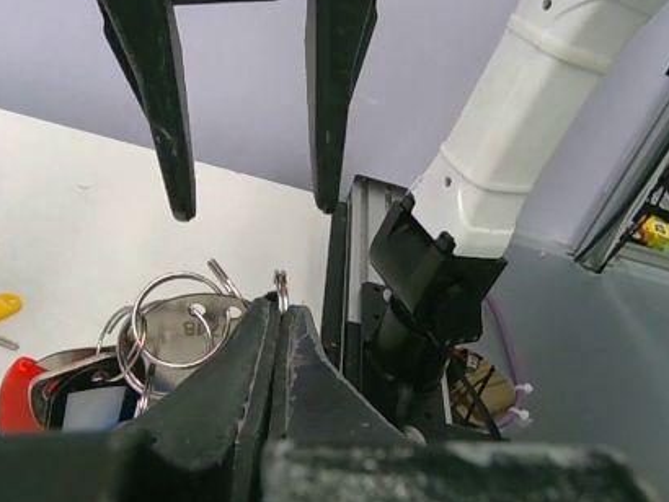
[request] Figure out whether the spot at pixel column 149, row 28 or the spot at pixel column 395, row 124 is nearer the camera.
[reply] The spot at pixel column 149, row 28
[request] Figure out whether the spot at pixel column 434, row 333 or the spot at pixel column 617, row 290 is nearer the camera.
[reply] The spot at pixel column 434, row 333
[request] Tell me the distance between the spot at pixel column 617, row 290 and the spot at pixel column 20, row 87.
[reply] 29.0 in
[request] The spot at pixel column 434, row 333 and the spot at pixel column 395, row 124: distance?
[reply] 13.7 in
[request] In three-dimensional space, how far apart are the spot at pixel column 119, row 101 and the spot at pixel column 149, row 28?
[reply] 24.7 in
